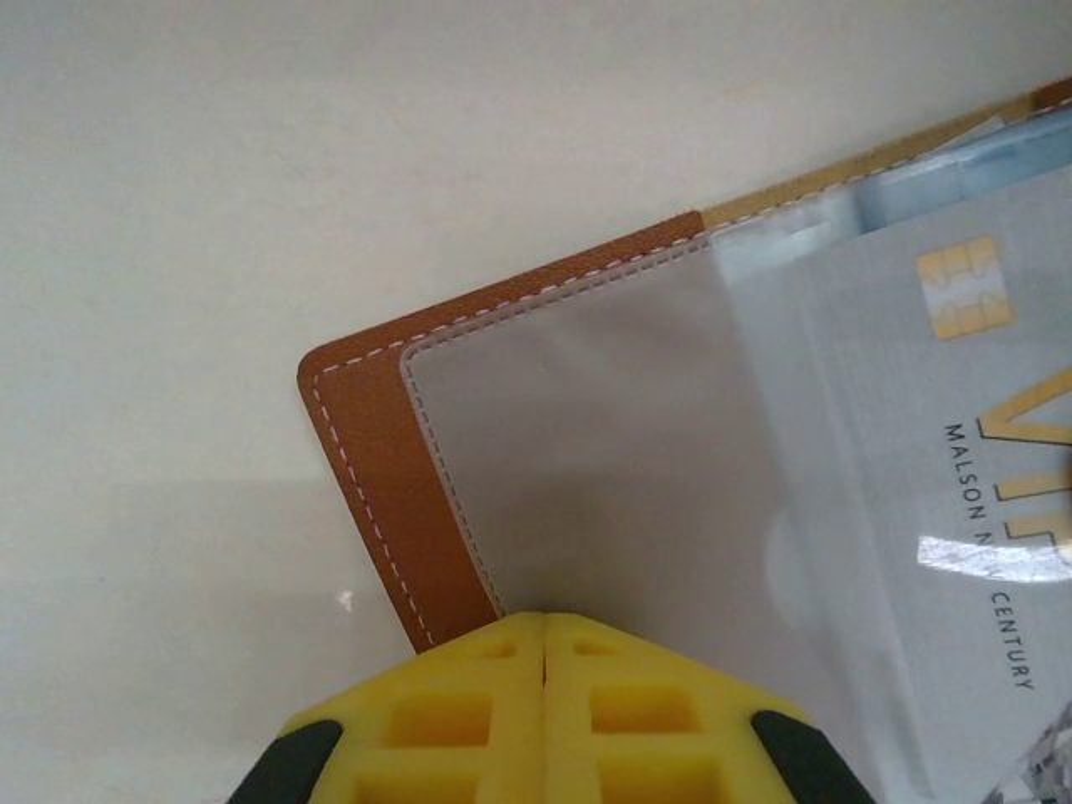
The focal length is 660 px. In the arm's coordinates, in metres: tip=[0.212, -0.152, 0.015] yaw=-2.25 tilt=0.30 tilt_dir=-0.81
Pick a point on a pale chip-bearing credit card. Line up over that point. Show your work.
Pale chip-bearing credit card: at (955, 436)
Going straight down, the gripper lands at: (547, 637)
Error right in the picture ≈ 0.056 m
Error up in the picture ≈ 0.029 m
Picture right, in the arm's axes = (cos(yaw), sin(yaw)) = (cos(-2.25), sin(-2.25)) = (-0.628, -0.778)
Picture up, in the arm's axes = (-sin(yaw), cos(yaw)) = (0.778, -0.628)
Move = error right × picture right + error up × picture up = 0.056 × (-0.628, -0.778) + 0.029 × (0.778, -0.628) = (-0.013, -0.062) m
Target = tip + move = (0.212, -0.152) + (-0.013, -0.062) = (0.199, -0.214) m
Distance to move = √((-0.013)² + (-0.062)²) = 0.063 m
Lined up before the move (within 0.02 m)? 0.063 ≥ 0.02, so no
